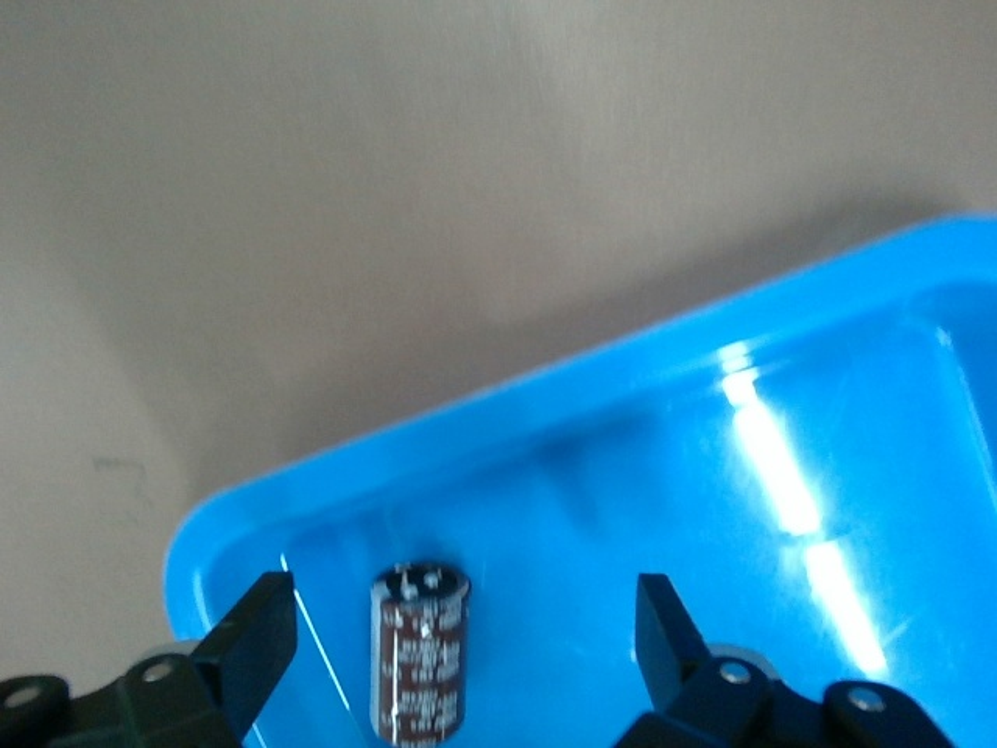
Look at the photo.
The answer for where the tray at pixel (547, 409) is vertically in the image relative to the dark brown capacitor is up.
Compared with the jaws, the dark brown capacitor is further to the left in the image.
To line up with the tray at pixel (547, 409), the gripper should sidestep right.
